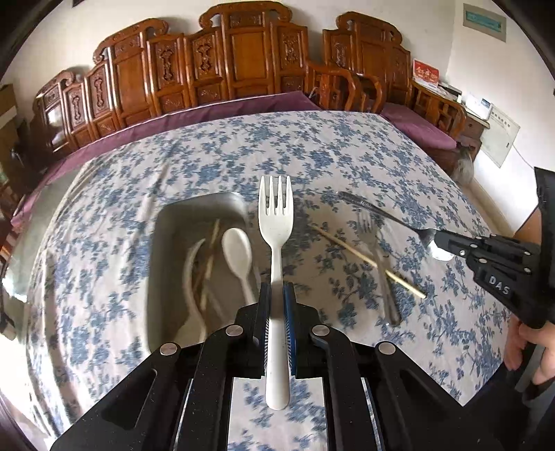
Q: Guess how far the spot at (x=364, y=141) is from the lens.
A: ~19.0in
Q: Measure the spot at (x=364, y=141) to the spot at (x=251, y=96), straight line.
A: ~34.3in
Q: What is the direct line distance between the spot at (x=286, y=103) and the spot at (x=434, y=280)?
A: ~39.9in
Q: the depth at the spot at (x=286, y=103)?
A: ~36.4in
